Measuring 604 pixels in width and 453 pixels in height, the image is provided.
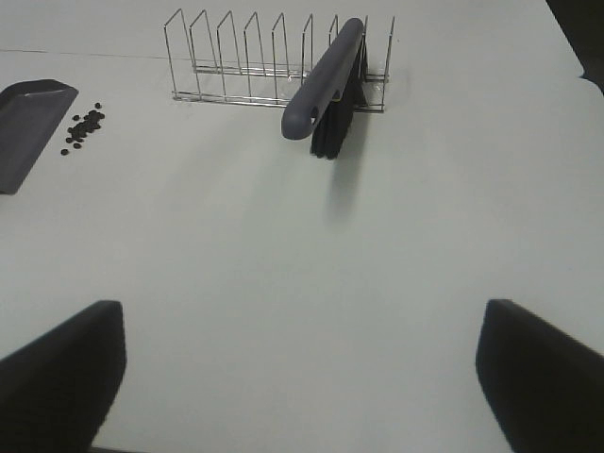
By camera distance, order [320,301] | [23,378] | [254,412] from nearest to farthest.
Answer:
[23,378]
[254,412]
[320,301]

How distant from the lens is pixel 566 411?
8.7 centimetres

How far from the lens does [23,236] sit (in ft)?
1.648

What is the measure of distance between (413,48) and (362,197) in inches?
14.49

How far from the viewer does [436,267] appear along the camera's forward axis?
463 mm

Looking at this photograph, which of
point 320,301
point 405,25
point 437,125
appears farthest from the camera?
point 405,25

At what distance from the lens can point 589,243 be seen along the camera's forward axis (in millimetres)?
480

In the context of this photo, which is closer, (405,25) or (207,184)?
(207,184)

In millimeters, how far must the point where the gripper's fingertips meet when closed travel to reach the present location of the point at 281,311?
317

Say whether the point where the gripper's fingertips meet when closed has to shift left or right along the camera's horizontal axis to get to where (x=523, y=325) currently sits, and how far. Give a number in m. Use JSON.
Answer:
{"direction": "right", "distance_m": 0.047}

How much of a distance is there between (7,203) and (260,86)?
36.6cm

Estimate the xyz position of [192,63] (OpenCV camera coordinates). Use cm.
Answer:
(-17.1, -23.0, 74.4)

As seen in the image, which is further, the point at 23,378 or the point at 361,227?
the point at 361,227

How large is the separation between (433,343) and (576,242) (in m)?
0.198

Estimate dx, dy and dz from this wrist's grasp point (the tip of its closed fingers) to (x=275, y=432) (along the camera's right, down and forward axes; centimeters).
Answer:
(-2.1, 13.6, 23.7)

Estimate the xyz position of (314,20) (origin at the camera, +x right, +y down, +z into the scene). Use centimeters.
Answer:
(2.3, -34.5, 86.3)

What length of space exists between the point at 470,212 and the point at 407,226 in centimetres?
7.3

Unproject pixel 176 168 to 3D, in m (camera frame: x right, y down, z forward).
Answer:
(-0.153, -0.051, 0.576)

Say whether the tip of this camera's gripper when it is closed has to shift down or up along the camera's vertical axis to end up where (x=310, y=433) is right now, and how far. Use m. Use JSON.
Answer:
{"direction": "down", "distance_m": 0.136}

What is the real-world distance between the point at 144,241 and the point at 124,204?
0.216 feet

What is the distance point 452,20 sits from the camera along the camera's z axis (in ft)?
2.781

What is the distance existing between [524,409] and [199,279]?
1.268 feet

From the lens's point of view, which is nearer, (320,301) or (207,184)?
(320,301)

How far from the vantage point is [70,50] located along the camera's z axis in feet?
2.609

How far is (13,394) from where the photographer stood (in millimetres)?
76

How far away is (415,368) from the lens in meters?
0.391

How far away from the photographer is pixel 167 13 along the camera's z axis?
89.1cm
